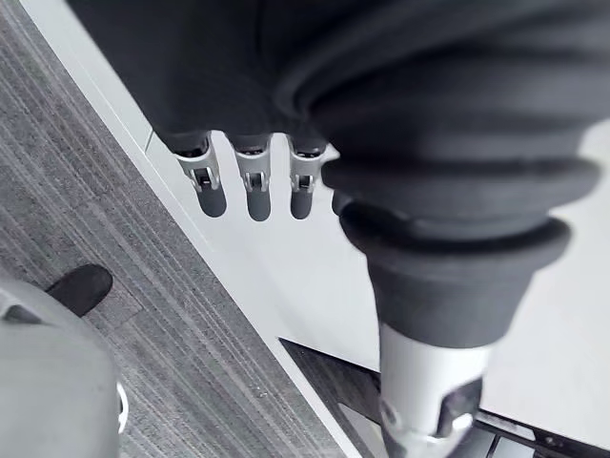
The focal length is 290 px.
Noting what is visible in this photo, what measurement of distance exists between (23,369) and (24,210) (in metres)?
0.408

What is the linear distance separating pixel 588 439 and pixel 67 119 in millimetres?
753

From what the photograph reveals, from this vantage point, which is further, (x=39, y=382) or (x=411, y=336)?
(x=39, y=382)

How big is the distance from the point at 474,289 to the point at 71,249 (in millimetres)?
600

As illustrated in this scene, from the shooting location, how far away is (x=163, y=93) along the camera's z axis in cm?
7.7

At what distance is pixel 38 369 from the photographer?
0.173 meters

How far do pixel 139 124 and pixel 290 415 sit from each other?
0.753m

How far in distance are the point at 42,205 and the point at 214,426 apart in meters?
0.542

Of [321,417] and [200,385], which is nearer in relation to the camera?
[200,385]

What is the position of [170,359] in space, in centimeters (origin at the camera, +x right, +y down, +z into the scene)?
(-28.9, 24.6, 58.0)

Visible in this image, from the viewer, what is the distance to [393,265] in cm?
5.8

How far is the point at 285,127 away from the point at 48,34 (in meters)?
0.634

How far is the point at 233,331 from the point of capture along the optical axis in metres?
0.656

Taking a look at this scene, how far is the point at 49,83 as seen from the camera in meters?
0.470

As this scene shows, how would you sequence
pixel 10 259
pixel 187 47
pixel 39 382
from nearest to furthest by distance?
1. pixel 187 47
2. pixel 39 382
3. pixel 10 259

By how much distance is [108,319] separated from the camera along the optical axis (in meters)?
0.520

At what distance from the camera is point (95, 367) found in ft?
0.720

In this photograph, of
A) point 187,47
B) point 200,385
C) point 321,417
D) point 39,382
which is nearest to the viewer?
point 187,47

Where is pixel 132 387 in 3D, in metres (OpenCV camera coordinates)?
(-0.345, 0.286, 0.546)

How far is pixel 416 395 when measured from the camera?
68mm

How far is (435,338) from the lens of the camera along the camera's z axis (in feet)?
0.199

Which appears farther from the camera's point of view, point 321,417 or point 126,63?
point 321,417

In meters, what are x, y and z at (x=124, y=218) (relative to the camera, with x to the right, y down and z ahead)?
(-0.339, -0.034, 0.516)
